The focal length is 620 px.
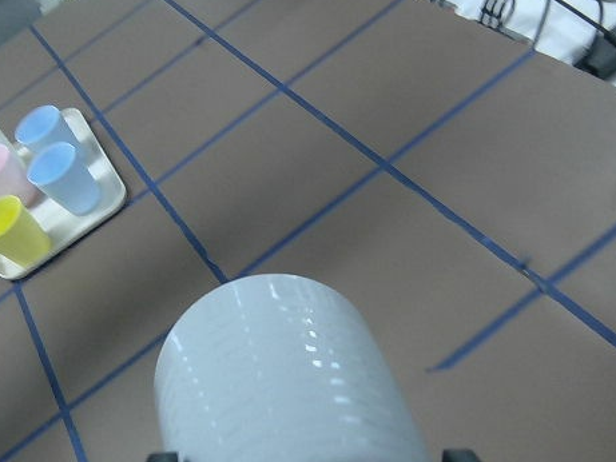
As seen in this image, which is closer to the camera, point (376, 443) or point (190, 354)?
point (376, 443)

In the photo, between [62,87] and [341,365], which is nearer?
[341,365]

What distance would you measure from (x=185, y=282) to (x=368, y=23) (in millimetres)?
481

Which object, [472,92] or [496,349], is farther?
[472,92]

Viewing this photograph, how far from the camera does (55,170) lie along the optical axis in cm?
89.1

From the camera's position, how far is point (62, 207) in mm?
918

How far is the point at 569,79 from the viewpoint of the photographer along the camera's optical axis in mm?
749

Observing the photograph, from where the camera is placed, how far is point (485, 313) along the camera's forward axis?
60.6 centimetres

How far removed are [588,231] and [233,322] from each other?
0.54 metres

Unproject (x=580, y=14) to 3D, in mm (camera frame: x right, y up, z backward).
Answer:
(354, 282, -847)

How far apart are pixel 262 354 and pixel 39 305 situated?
0.75 meters

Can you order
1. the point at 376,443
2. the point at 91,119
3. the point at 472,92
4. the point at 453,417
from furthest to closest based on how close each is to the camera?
the point at 91,119, the point at 472,92, the point at 453,417, the point at 376,443

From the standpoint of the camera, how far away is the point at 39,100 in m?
1.14

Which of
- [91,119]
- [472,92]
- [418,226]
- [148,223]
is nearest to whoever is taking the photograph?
[418,226]

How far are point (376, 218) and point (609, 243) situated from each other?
0.24 meters

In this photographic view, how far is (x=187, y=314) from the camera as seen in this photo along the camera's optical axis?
0.601 ft

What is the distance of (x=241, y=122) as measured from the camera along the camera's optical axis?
0.90 metres

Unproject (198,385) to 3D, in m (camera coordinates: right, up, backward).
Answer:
(-0.028, -0.040, -0.156)

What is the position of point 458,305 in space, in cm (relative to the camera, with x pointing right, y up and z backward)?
(14.8, -7.3, -62.1)

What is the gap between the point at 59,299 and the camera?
807mm

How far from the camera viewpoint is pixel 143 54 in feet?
3.65

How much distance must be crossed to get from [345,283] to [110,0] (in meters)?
0.93

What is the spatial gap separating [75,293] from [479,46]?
0.62 meters
